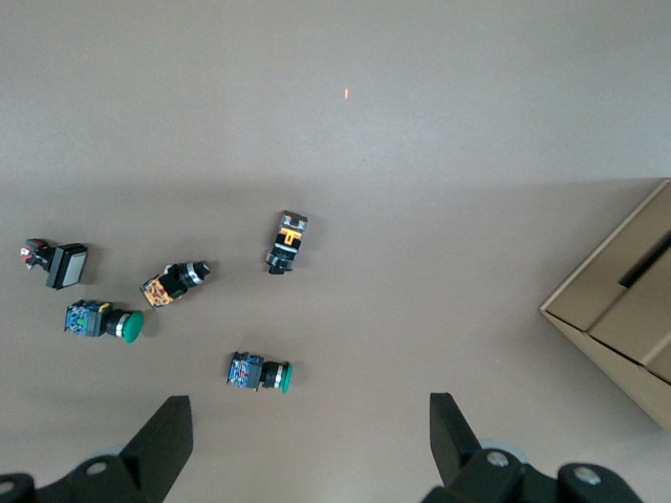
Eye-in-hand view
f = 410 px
Seen from the camera, of the point at (153, 36) and the point at (396, 349) the further one is the point at (396, 349).
The camera is separated from the cardboard box at (629, 304) by 45.2 cm.
Measured from the camera, the point at (202, 335) is 52.2 cm away.
From where the picture was taken, the point at (243, 18) is about 44.8 cm away.
Taking depth into account, the point at (538, 326) and the cardboard box at (629, 304) are 13.1 cm apart.
The actual distance between the point at (202, 335) and the point at (243, 18) is close to 38.2 cm.
The vector from the point at (602, 412) to the point at (396, 349) has a length of 34.4 cm.
